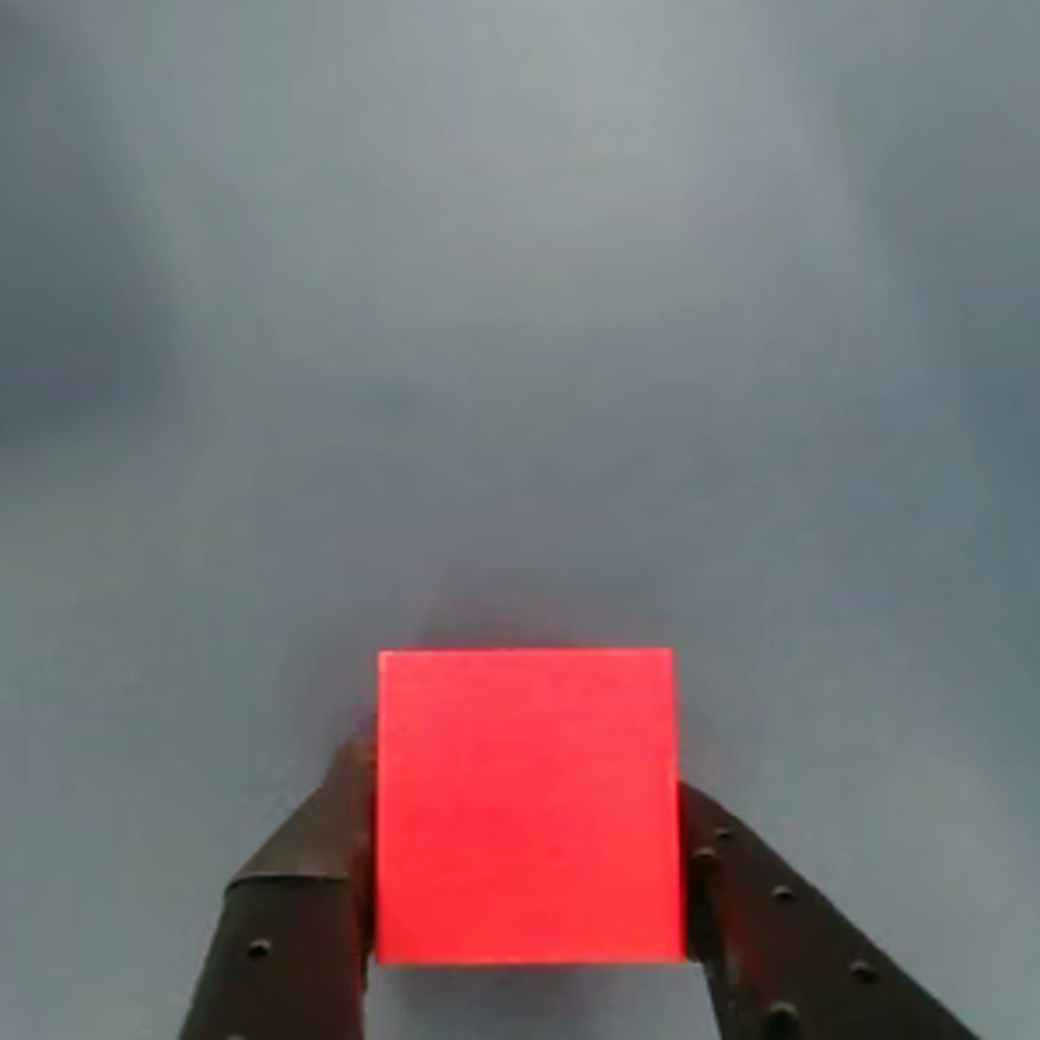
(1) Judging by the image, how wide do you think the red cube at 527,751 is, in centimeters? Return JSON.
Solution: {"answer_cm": 3.3}
